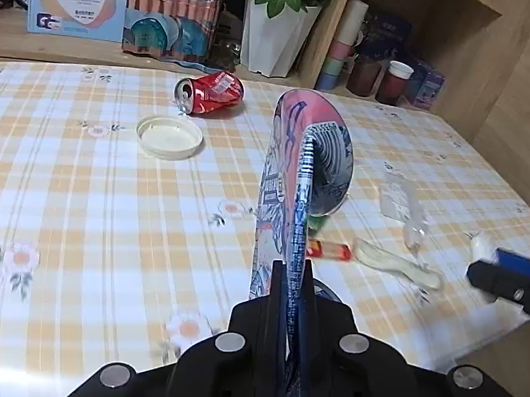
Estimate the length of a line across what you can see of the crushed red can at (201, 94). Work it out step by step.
Real span ≈ 11.0 cm
Opposite edges: (175, 99), (243, 87)
Apparent span = √((243 − 175)² + (99 − 87)²) = 69 px
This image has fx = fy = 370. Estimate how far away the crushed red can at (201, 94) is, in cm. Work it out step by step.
Depth = focal length × real span ÷ apparent span = 370 × 11.0 ÷ 69 = 59.0 cm
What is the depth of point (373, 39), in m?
1.069
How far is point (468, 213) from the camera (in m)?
0.594
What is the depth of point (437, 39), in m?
1.031
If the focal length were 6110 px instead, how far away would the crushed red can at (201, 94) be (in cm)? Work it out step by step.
Depth = focal length × real span ÷ apparent span = 6110 × 11.0 ÷ 69 = 974.1 cm
